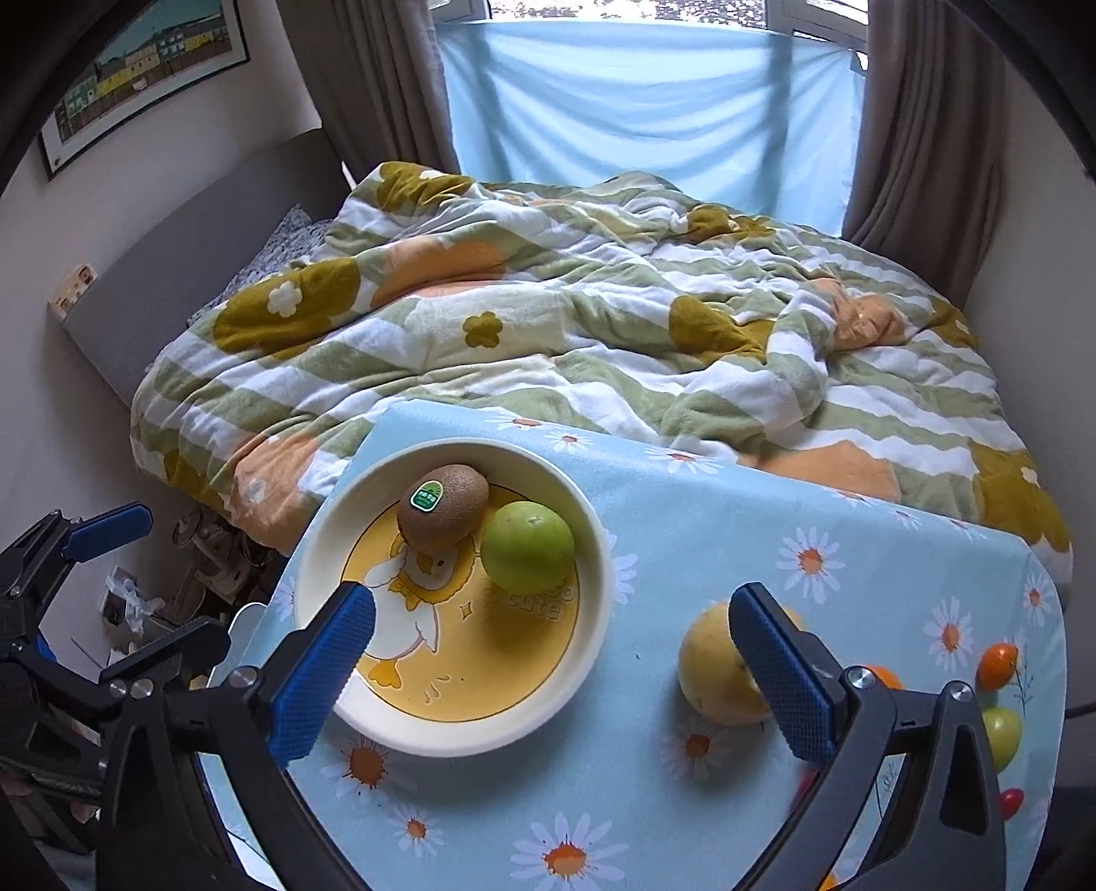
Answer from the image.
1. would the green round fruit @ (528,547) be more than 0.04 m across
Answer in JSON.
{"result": true}
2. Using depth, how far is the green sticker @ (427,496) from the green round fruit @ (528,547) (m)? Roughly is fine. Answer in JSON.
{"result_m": 0.07}
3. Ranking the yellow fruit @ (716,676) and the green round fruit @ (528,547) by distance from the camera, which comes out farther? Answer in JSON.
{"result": "green round fruit"}
